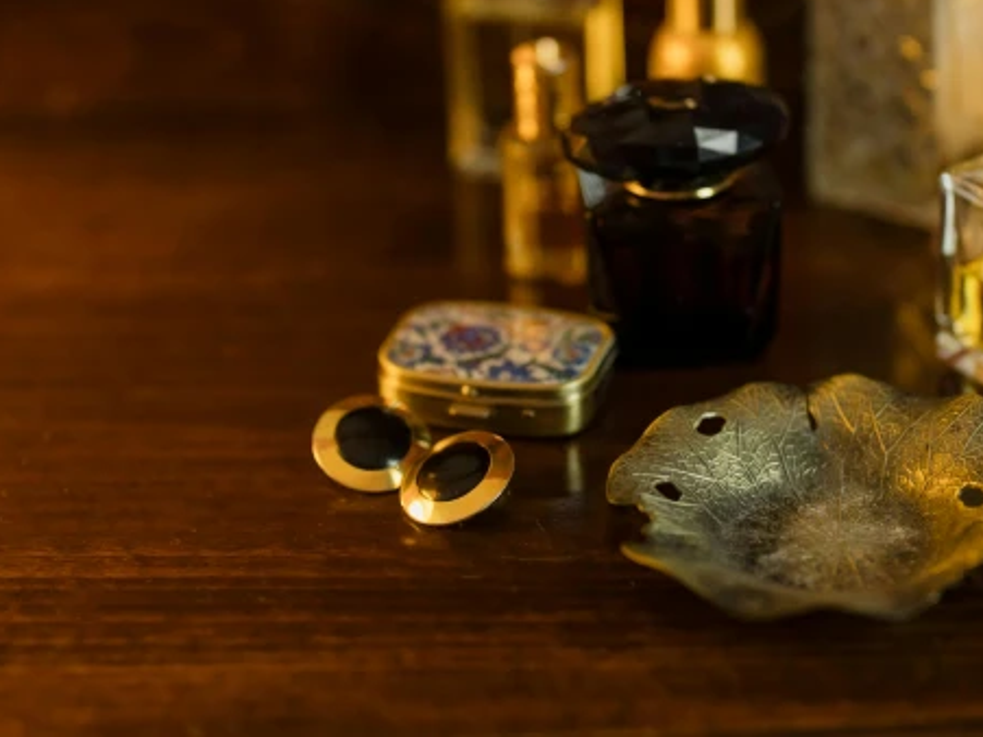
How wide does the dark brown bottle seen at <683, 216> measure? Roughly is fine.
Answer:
60 mm or so.
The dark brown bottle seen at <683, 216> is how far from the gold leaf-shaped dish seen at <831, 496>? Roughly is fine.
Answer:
Straight line: 108 mm.
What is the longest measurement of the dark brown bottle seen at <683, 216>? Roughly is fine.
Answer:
Estimated 86 mm.
